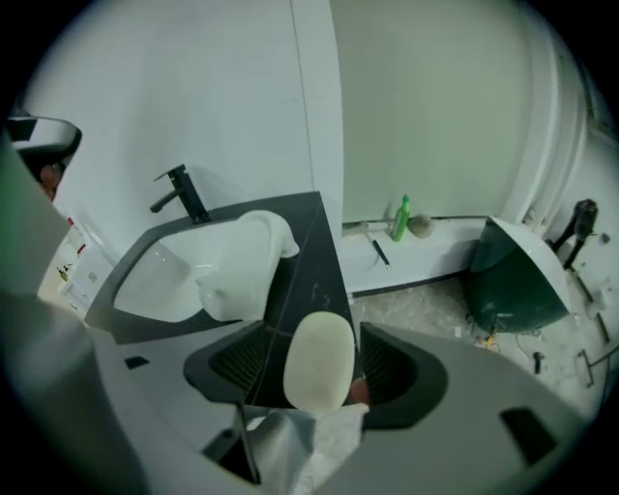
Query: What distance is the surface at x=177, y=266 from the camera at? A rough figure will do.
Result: Roughly 39 cm from the viewpoint.
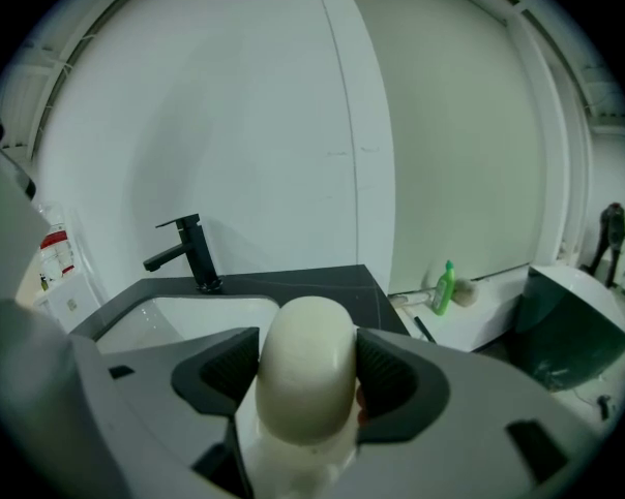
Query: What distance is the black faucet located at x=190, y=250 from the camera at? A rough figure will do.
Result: Roughly 29 cm from the viewpoint.
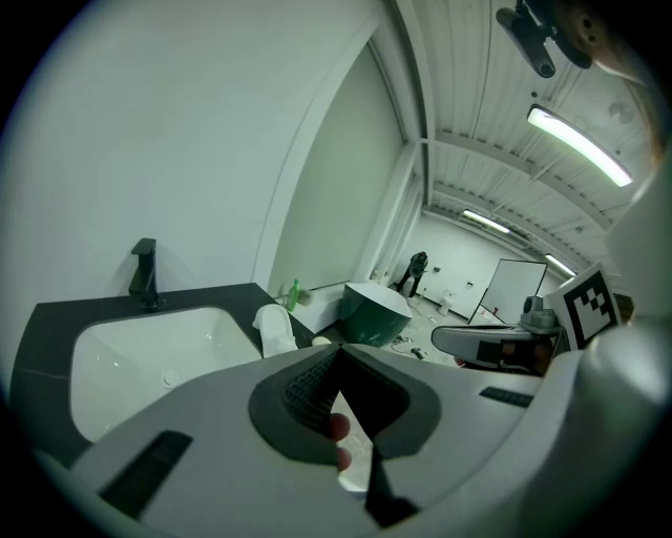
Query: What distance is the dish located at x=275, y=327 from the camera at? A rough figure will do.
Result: Roughly 37 cm from the viewpoint.
